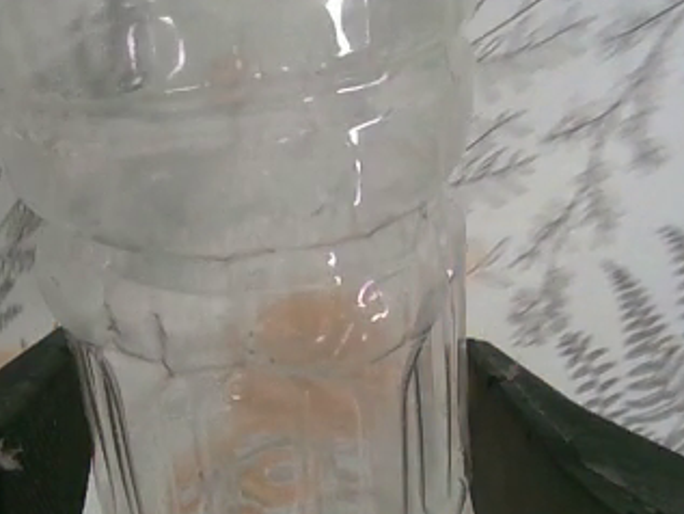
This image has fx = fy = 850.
How far is the surface at (37,102) from me, looking through this camera (centimetres)?
=> 18.1 cm
How far is the surface at (581,150) from me, looking through this camera (centimetres)?
=> 22.2 cm
Please tell me the depth of the surface at (637,18) as seen from the camera. [centimetres]
=> 21.5 cm
Distance from camera to the surface at (313,130): does it exceed 35 cm?
=> nope
